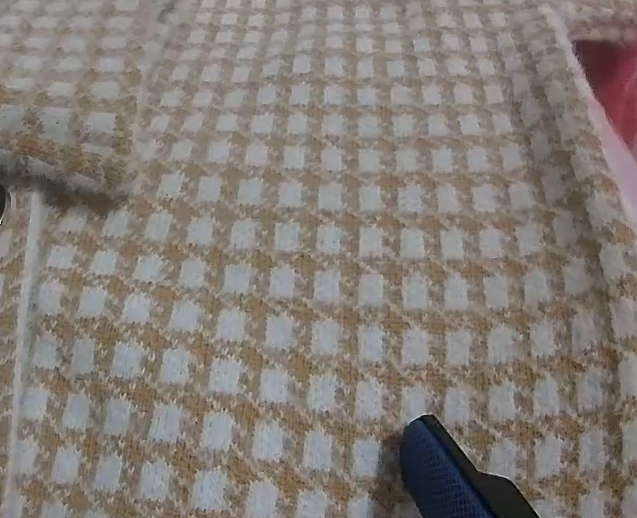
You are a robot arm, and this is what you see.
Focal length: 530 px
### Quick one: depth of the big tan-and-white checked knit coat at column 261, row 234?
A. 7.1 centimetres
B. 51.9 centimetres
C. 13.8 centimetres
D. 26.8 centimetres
C.

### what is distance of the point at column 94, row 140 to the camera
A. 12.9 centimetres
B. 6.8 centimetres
A.

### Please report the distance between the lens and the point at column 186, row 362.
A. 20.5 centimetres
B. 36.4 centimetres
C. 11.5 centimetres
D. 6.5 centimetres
C.

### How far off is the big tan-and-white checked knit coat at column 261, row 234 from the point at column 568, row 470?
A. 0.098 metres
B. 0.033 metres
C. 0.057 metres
A.

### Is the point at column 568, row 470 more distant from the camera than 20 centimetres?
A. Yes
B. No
B.

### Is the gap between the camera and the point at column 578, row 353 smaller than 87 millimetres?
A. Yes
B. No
B.

